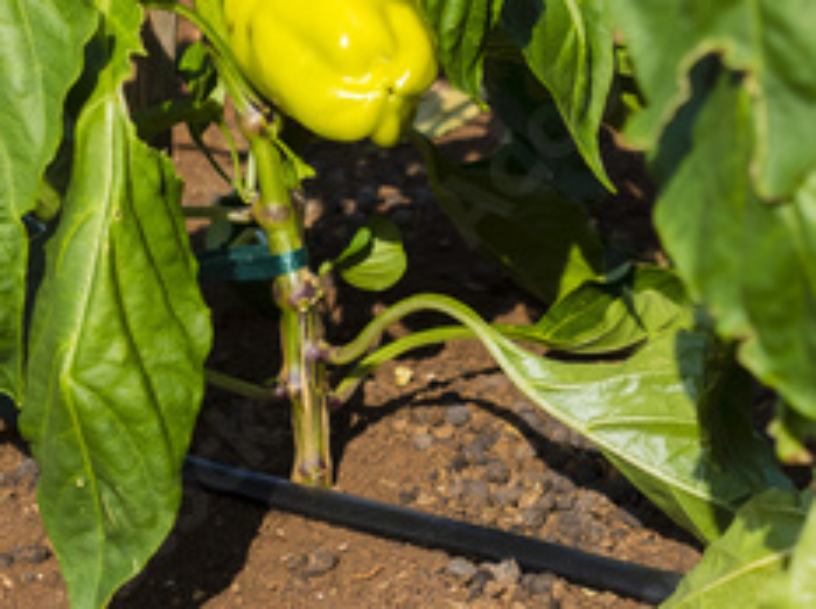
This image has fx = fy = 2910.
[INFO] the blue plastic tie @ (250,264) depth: 1088 mm.
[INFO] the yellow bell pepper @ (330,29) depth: 1021 mm.
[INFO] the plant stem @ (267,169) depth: 1073 mm.
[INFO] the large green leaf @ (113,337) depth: 977 mm.
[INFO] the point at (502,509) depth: 1107 mm.
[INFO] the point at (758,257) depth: 781 mm.
